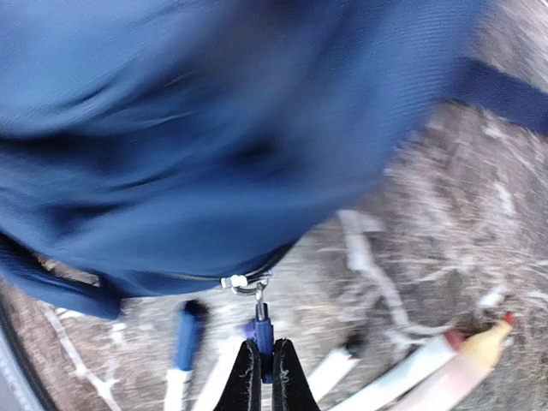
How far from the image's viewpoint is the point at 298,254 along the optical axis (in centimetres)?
12.9

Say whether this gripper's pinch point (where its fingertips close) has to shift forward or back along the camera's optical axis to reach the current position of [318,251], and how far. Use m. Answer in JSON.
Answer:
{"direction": "forward", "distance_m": 0.033}

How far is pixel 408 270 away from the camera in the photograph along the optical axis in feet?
0.383

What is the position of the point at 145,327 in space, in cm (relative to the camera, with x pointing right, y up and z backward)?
(-7.3, -7.3, -15.6)

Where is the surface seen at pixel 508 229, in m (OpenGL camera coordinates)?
(0.111, -0.011, -0.103)

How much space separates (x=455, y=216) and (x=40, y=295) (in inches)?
7.20

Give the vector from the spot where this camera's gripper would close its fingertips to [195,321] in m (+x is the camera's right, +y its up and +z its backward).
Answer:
(-0.036, -0.006, -0.044)

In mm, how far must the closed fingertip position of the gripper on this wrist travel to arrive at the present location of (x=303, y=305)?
40

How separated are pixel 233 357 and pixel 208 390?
0.100 ft

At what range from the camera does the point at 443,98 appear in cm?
10.7

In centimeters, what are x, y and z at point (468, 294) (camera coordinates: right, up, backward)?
(9.3, -4.1, -10.9)

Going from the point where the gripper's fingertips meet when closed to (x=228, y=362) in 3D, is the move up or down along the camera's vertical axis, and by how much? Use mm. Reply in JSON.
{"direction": "down", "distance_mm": 31}

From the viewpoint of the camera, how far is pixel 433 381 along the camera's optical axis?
0.345 feet

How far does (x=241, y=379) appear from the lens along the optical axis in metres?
0.068

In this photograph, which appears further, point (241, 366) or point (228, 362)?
point (228, 362)

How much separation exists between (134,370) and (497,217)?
0.227m

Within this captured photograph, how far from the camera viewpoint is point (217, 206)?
9.1 cm

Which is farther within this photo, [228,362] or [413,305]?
[228,362]

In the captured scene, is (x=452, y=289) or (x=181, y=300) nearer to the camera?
(x=452, y=289)

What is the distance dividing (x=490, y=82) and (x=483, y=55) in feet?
0.049

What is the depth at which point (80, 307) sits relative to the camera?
0.102m

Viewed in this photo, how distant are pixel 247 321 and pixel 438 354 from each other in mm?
93

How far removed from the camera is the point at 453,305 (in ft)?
0.365

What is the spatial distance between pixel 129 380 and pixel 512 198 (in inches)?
9.87

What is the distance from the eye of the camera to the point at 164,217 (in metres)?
0.090
